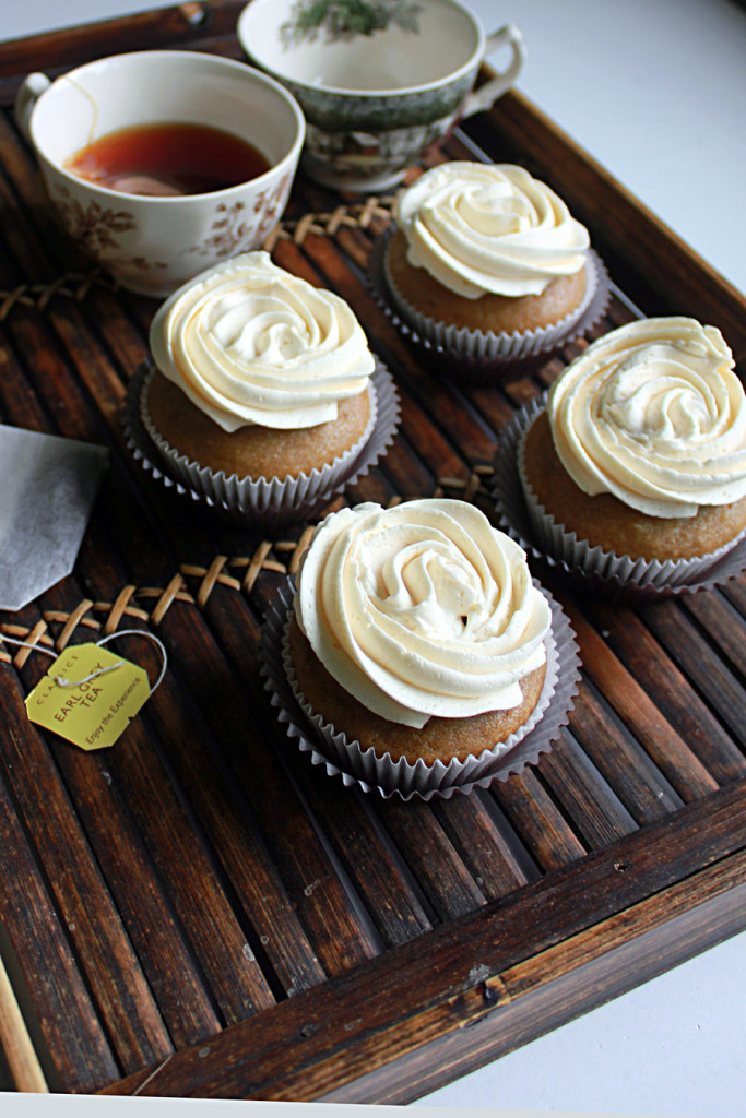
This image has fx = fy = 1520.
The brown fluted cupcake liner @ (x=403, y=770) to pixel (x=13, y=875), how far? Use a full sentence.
The real-world distance between the brown fluted cupcake liner @ (x=403, y=770) and pixel (x=13, y=875) is approximately 9.7 centimetres.
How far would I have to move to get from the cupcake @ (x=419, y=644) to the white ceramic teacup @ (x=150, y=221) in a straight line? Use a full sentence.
As the crow flies, the cupcake @ (x=419, y=644) to the white ceramic teacup @ (x=150, y=221) is 16.7 centimetres.
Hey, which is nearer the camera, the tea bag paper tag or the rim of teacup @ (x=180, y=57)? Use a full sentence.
Depth-wise, of the tea bag paper tag and the rim of teacup @ (x=180, y=57), the nearer is the tea bag paper tag.
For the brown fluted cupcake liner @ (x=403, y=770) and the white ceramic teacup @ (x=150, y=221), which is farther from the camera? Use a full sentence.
Between the brown fluted cupcake liner @ (x=403, y=770) and the white ceramic teacup @ (x=150, y=221), the object deeper in the scene is the white ceramic teacup.
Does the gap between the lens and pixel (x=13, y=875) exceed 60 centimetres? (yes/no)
no
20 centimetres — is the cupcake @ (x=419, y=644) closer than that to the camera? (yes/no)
no
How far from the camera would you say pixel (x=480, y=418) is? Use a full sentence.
Relative to the camera, pixel (x=480, y=418) sits at a depth of 46.9 centimetres.
